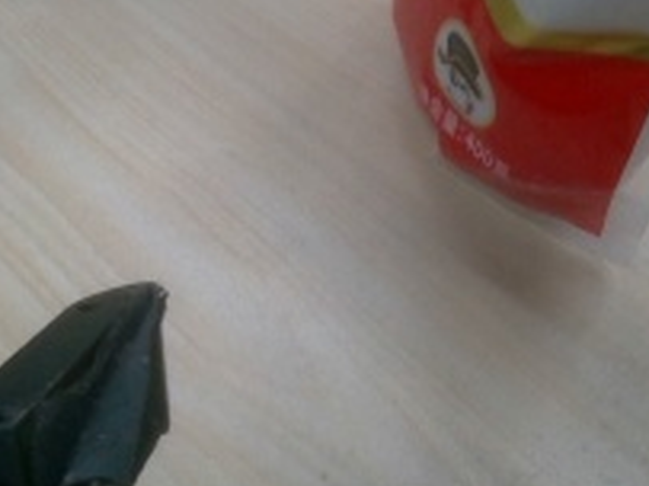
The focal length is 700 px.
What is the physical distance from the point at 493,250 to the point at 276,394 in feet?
0.204

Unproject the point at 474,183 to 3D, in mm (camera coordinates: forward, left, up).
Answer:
(177, -39, 15)

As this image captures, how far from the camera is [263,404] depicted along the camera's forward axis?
0.144 metres

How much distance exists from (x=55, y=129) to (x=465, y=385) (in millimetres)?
125

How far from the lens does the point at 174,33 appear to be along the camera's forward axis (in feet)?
0.694

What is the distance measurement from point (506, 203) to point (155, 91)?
0.331 ft

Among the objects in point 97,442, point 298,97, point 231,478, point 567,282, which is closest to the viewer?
point 97,442

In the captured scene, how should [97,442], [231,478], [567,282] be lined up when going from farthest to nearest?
1. [567,282]
2. [231,478]
3. [97,442]

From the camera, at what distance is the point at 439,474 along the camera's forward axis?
0.441 ft

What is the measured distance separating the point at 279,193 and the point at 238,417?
0.059 meters

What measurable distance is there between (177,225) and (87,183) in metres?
0.027

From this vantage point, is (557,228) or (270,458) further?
(557,228)

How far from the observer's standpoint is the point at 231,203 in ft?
0.572

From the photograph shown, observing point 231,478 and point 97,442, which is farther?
point 231,478

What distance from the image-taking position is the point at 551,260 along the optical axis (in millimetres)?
163

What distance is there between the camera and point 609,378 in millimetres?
145

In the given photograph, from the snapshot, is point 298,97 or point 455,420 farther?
point 298,97

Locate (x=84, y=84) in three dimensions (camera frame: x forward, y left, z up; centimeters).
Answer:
(19.9, 6.6, 4.4)

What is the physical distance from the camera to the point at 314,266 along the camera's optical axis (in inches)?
6.41

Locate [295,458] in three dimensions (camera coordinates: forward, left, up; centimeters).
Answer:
(13.7, 0.6, -4.3)

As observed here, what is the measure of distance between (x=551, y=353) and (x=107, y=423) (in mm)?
104

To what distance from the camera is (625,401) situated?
14.3 cm

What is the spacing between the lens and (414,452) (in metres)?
0.137
